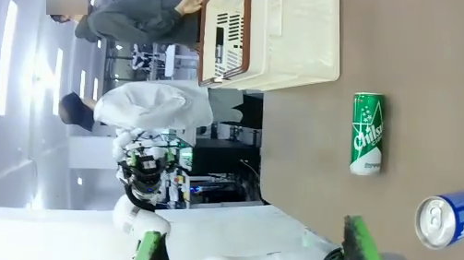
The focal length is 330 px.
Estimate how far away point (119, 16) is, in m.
1.525
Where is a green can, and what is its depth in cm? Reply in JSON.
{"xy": [368, 104], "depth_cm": 51.0}
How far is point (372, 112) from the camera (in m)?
0.508
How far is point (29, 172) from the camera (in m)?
3.329
